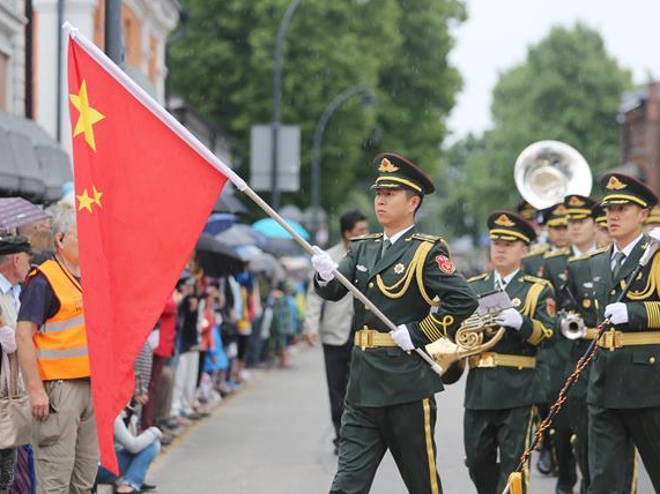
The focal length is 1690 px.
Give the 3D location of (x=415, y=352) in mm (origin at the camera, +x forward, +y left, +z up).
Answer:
(8229, -418, -516)

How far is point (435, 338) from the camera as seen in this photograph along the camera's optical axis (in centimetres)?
835

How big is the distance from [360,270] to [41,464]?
2295 millimetres

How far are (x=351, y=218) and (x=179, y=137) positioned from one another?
637 cm

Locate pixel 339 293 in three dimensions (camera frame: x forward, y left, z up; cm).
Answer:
(836, -5, -23)

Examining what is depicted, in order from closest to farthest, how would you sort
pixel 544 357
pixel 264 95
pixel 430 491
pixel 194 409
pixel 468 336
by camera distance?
pixel 430 491, pixel 468 336, pixel 544 357, pixel 194 409, pixel 264 95

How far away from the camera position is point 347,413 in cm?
835

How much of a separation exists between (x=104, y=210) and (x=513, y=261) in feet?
11.4

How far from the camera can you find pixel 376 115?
184ft

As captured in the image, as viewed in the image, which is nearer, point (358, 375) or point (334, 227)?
point (358, 375)

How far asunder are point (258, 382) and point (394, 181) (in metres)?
19.7

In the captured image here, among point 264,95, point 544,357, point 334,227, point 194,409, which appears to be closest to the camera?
point 544,357

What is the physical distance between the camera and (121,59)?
43.6 feet

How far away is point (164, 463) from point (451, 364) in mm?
5572

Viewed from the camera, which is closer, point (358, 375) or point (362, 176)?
point (358, 375)

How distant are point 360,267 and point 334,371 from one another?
706cm

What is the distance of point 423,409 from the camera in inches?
325

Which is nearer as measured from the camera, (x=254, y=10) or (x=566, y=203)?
(x=566, y=203)

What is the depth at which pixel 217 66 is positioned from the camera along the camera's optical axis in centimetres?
4933

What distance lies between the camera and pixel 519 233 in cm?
1104

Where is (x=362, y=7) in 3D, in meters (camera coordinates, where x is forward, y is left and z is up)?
(50.14, -0.96, 7.11)

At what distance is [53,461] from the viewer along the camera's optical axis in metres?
9.38

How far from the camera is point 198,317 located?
18.9 meters
